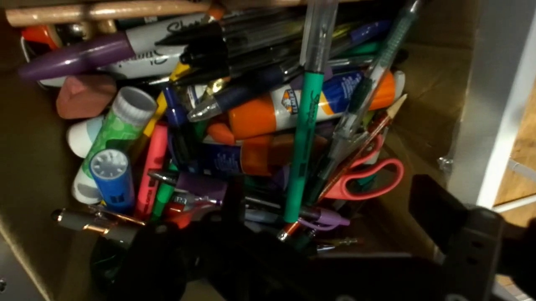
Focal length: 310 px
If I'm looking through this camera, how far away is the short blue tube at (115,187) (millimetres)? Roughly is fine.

The short blue tube at (115,187) sits about 156 mm away.

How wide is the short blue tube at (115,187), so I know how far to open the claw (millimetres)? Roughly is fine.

My estimate is 17 mm.

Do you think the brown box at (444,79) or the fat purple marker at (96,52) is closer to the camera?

It's the fat purple marker.

